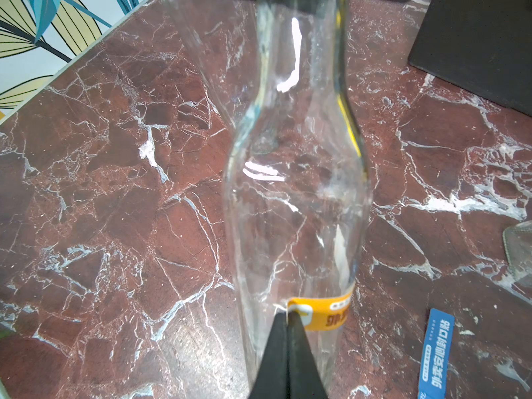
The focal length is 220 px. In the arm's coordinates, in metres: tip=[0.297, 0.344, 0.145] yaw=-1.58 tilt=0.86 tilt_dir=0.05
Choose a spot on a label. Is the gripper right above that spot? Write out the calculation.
Label: pixel (436, 351)
Spot straight below the gripper: (294, 309)
Offset right in the image ≈ 0.124 m
Offset up in the image ≈ -0.029 m
Image right, in the arm's axes = (cos(yaw), sin(yaw)) = (cos(-1.58), sin(-1.58)) = (-0.009, -1.000)
Image up, in the arm's axes = (-sin(yaw), cos(yaw)) = (1.000, -0.009)
Move = offset right · image right + offset up · image up = 0.124 · (-0.009, -1.000) + (-0.029) · (1.000, -0.009) = (-0.030, -0.124) m
Goal = tip + move = (0.297, 0.344) + (-0.030, -0.124) = (0.267, 0.220) m
Distance to move = √((-0.030)² + (-0.124)²) = 0.128 m
Lined up (within 0.02 m)? 0.128 ≥ 0.02, so no
